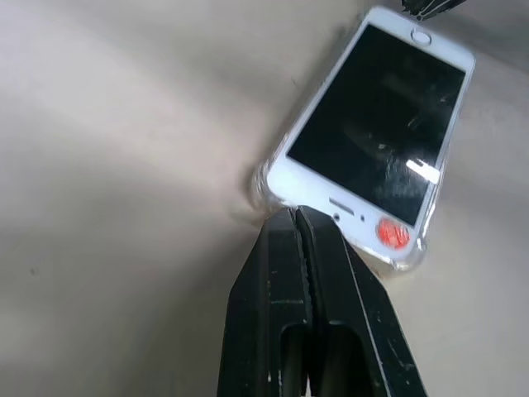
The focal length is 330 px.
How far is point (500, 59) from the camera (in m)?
0.179
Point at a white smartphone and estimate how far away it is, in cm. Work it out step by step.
Location: (360, 157)
Edge pixels: (313, 97), (443, 163)
Apparent size = √((443 − 313)² + (163 − 97)²) = 146 px
Real size ≈ 5.7 cm
Depth = focal length × real size ÷ apparent size = 330 × 5.7 ÷ 146 = 12.9 cm
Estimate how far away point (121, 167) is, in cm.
10.5
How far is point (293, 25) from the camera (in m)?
0.158
